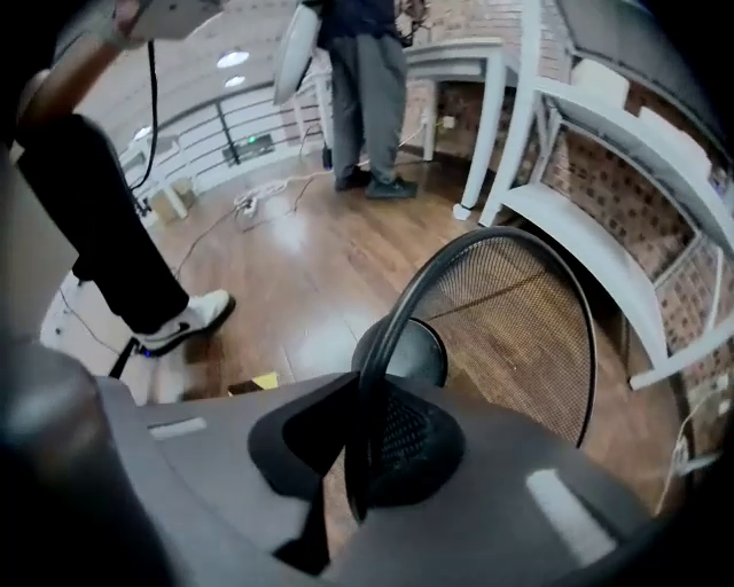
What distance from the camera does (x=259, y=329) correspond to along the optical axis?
0.399m

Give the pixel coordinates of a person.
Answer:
(367,93)

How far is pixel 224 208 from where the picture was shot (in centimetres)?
93.9

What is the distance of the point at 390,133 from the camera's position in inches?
22.73

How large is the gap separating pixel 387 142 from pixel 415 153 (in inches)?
39.59

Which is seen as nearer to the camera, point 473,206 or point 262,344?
point 262,344

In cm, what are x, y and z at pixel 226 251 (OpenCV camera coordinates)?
(-60.9, -16.3, 61.9)

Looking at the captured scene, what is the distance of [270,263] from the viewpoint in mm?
548

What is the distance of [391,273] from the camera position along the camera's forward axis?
49.2 centimetres

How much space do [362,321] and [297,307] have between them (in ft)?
0.584

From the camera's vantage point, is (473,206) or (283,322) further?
(473,206)

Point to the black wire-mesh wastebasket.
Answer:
(517, 334)

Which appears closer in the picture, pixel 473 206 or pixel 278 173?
pixel 473 206

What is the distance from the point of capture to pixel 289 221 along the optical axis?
0.705m

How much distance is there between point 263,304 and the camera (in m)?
0.447

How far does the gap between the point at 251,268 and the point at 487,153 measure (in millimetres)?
1021

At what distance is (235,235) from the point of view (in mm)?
689

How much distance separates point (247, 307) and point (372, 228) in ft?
1.640

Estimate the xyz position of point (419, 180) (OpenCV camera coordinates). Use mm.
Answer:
(314, -660, 926)
